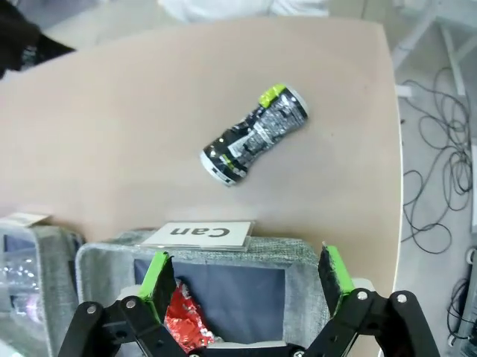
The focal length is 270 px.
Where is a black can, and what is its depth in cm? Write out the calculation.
Position in the image: (253, 134)
Edges: (211, 175), (299, 94)
Size in the image = √((299 - 211)² + (175 - 94)²) = 120 px
Real size ≈ 13.1 cm
Distance from the camera = focal length · real size / size in the image = 270 · 13.1 / 120 = 29.5 cm
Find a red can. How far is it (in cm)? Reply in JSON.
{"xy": [181, 320], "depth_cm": 29.9}
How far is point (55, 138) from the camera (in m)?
0.397
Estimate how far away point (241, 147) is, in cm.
29.1
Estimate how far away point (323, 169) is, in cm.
32.2
